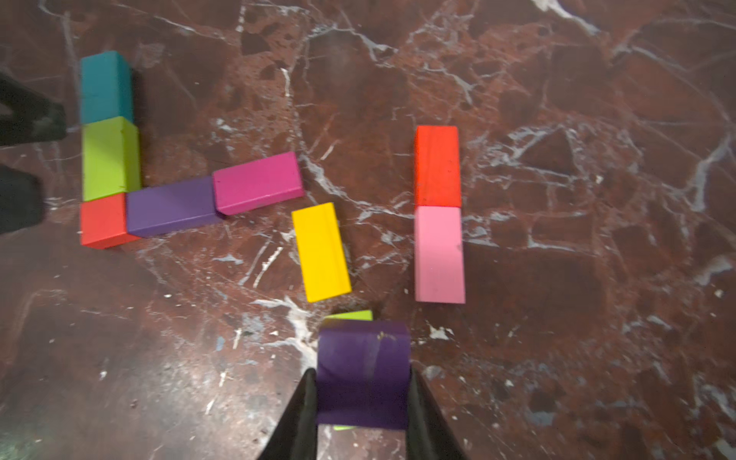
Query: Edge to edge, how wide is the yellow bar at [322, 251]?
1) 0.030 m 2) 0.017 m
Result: 1)
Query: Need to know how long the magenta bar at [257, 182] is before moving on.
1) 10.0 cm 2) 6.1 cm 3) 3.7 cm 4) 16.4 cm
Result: 2)
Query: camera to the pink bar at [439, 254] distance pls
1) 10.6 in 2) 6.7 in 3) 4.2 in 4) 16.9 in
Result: 2)
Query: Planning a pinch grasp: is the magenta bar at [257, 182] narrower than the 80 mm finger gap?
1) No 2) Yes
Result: 2)
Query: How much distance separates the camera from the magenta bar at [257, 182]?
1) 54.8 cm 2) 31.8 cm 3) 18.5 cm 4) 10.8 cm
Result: 3)
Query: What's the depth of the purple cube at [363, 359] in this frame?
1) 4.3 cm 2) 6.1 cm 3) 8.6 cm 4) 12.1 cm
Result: 3)
